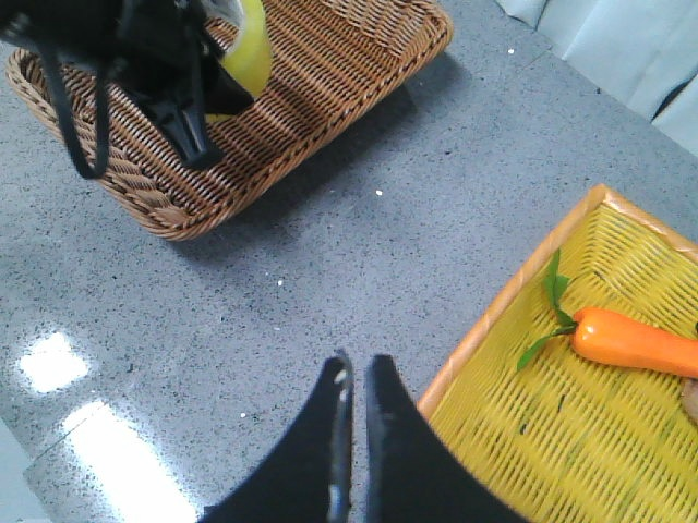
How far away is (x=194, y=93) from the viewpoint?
1.005 feet

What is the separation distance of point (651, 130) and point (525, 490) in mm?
386

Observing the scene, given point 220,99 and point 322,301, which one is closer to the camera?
point 220,99

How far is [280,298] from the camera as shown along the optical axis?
0.439 meters

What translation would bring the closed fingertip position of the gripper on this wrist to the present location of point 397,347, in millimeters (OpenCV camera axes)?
(35, 46, 311)

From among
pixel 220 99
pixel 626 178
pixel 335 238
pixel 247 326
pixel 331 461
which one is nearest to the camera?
pixel 331 461

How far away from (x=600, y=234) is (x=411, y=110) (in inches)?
8.47

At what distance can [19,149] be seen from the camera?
482mm

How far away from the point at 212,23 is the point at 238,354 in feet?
1.118

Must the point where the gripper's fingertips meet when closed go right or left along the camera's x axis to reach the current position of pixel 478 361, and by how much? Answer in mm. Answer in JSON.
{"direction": "right", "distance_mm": 88}

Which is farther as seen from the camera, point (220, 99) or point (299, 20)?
point (299, 20)

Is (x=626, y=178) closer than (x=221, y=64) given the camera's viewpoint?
No

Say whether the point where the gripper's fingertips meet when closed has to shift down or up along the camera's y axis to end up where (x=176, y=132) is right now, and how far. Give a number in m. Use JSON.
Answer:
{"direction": "up", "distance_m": 0.100}

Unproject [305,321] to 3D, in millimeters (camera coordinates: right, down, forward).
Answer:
(-38, 58, 432)

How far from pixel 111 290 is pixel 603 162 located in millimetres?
465

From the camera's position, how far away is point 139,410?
39.3 cm

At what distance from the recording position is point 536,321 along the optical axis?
43.2cm

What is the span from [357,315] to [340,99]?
21.7cm

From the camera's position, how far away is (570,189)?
1.678ft

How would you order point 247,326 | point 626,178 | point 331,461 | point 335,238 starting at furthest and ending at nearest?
point 626,178 → point 335,238 → point 247,326 → point 331,461

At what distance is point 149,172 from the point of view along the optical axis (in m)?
0.468

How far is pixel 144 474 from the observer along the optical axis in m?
0.374

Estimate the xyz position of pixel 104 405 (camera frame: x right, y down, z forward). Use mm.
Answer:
(-181, 113, 392)

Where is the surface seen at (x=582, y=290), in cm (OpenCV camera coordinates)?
(19.4, 3.4, 45.3)

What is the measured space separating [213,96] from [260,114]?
15.6 cm

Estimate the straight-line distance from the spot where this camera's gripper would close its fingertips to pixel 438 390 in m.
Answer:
0.261

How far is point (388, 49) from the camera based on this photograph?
0.552 meters
